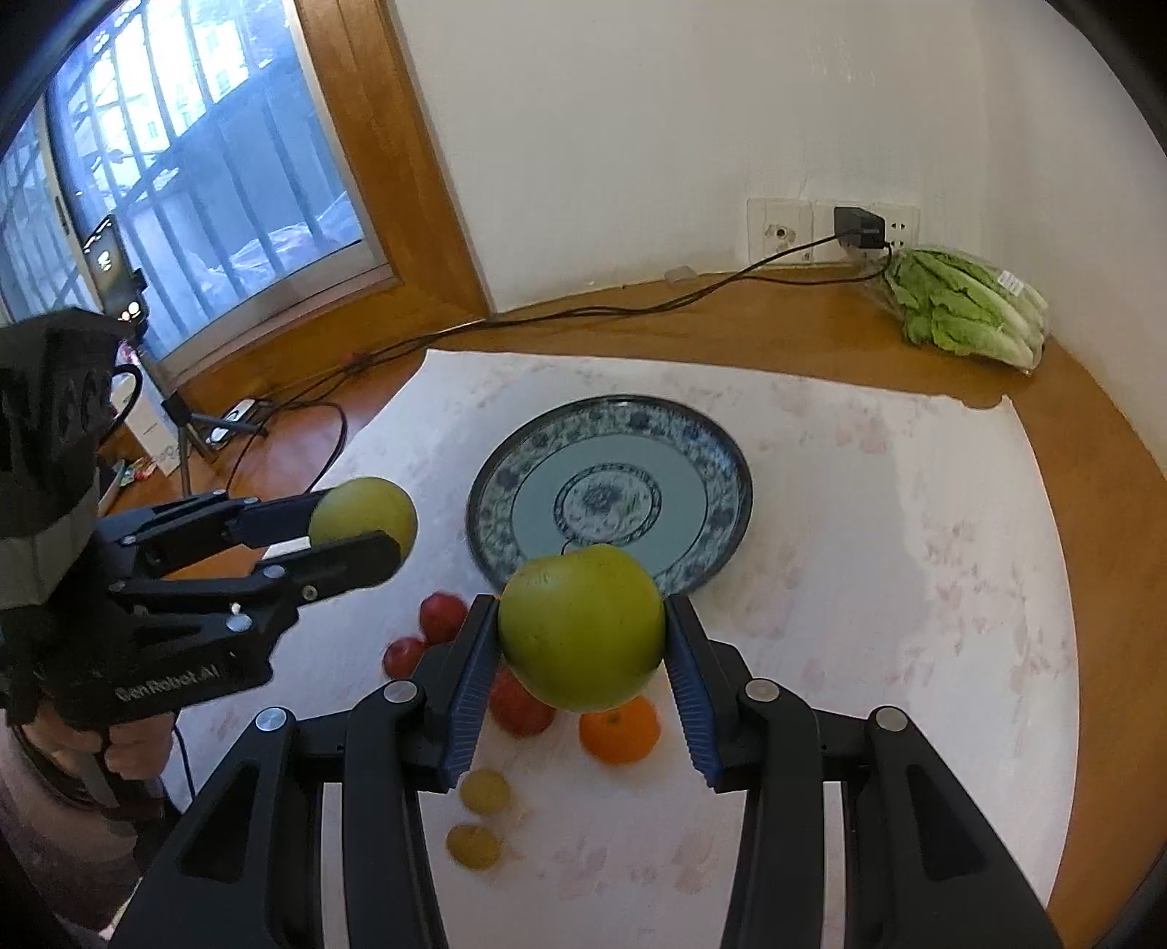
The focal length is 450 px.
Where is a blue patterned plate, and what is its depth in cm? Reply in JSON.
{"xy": [642, 476], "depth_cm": 29.2}
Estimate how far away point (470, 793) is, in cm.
16.9
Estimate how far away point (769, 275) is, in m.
0.47
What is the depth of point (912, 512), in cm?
23.2
